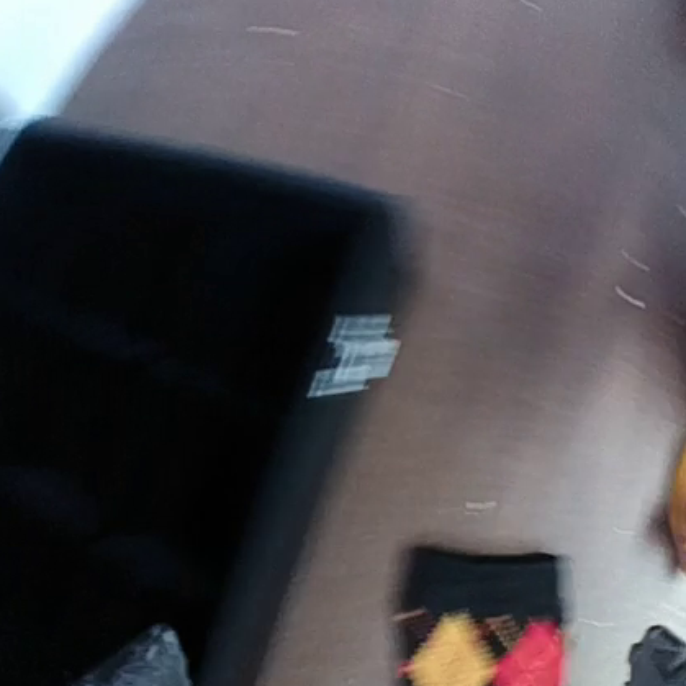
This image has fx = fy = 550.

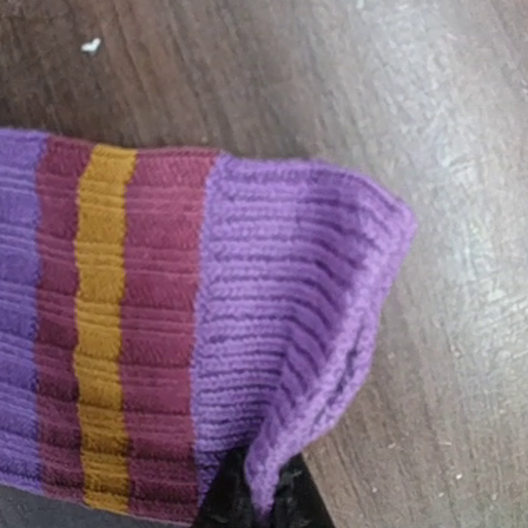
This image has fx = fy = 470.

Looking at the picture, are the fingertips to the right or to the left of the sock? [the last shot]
right
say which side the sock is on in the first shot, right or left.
right
